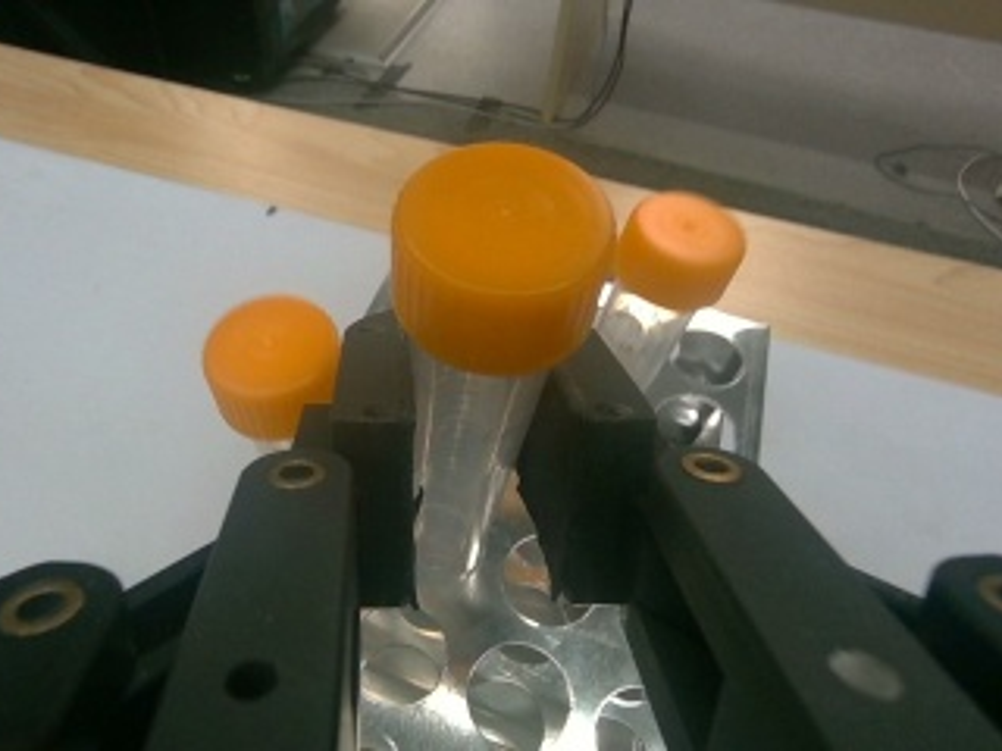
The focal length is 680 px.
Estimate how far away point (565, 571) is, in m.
0.08
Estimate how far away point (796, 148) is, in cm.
149.6
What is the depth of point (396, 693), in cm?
12.4
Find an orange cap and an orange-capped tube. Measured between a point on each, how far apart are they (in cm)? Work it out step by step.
Orange cap: pixel (502, 211), depth ≈ 5.8 cm
Orange-capped tube: pixel (681, 242), depth ≈ 11.7 cm
Gap across the image ≈ 3.9 cm
Depth gap = 11.7 - 5.8 = 5.9 cm
Total distance = sqrt(gap across the image^2 + depth gap^2) = sqrt(3.9^2 + 5.9^2) = 7.1 cm
